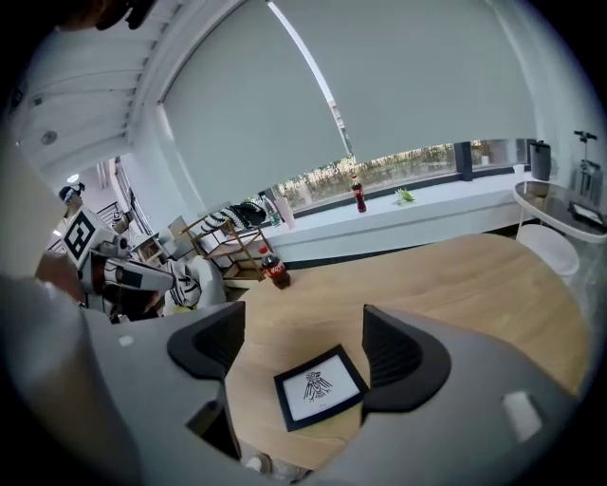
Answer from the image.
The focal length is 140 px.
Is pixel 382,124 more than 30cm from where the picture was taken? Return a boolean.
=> True
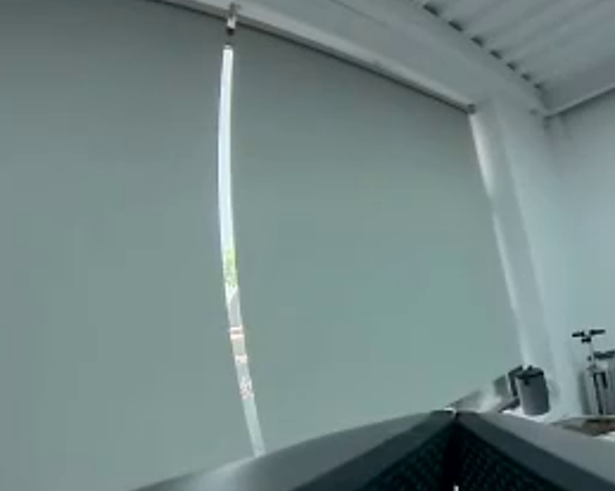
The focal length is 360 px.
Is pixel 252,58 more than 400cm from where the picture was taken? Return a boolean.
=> False
